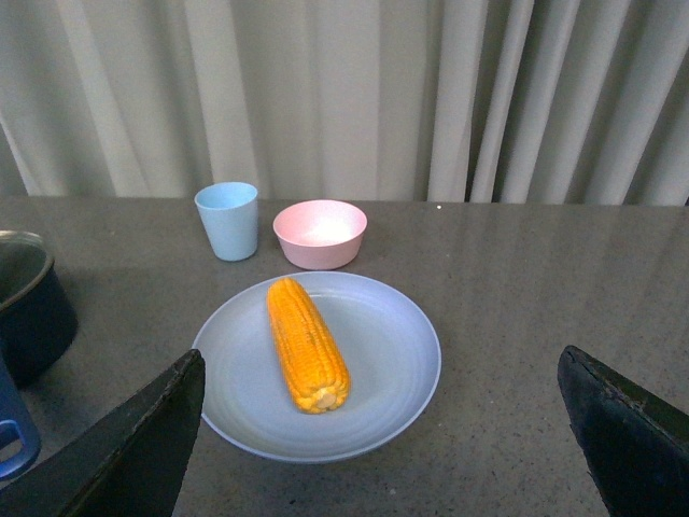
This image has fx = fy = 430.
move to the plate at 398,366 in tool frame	Right by 4.1 centimeters, down by 21.2 centimeters, forward by 22.1 centimeters.
